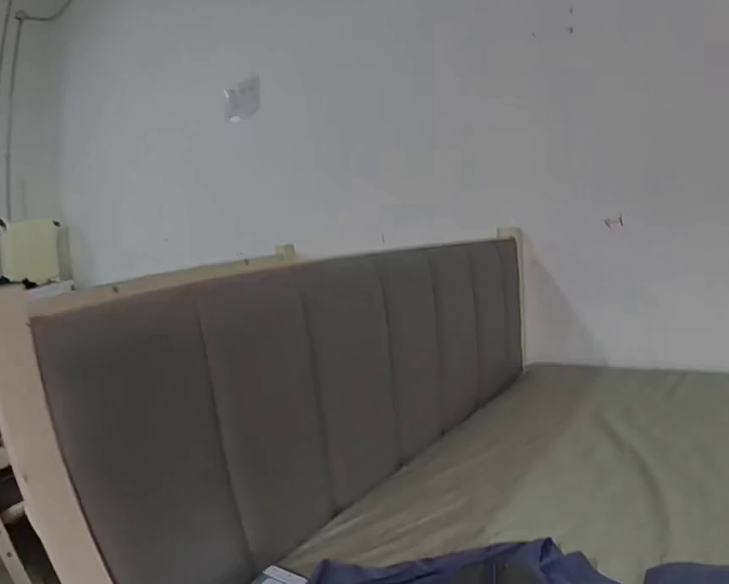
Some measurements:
What's the depth to the spot at pixel <179, 385>? (Unit: mm) Answer in JSON.
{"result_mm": 464}
From the viewpoint of this shot, is the spot at pixel <656, 343> under 490 mm away? Answer in JSON.
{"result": false}
Of the spot at pixel <685, 179> and the spot at pixel <406, 393>, which has the smaller depth? Answer in JSON.
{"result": "spot at pixel <406, 393>"}
How far does the camera sit from the spot at pixel <593, 52>? (Unit: mm) Answer in JSON.
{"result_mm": 1086}
